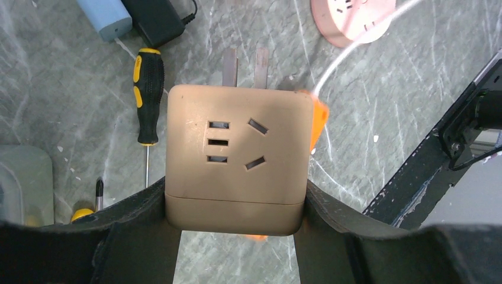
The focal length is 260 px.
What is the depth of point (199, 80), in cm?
25.5
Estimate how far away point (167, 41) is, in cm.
22.9
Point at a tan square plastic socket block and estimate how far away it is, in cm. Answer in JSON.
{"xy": [237, 155], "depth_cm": 9.1}
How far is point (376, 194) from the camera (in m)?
0.38
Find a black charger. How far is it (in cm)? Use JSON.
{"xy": [159, 25], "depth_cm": 21.1}
